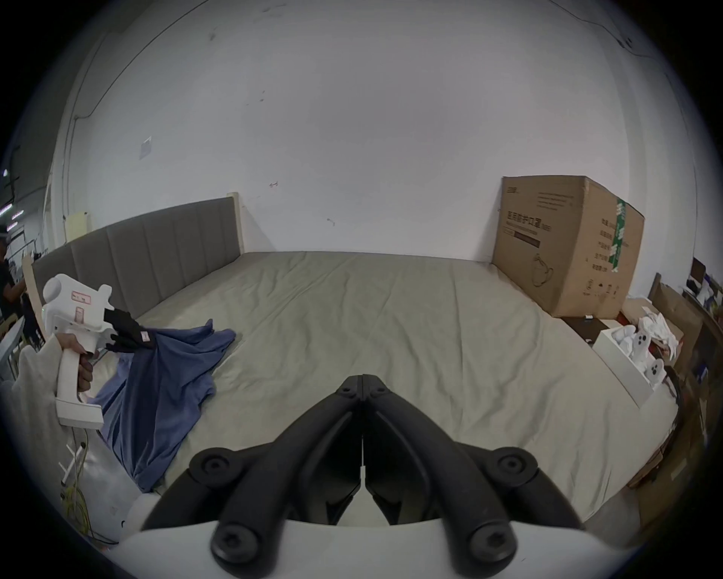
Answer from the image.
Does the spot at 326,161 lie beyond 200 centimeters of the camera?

Nope.

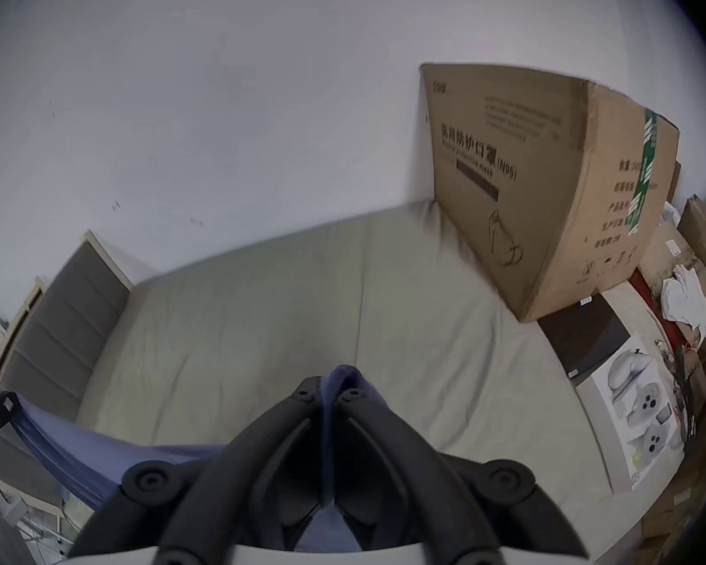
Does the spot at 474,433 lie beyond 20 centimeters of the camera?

Yep.

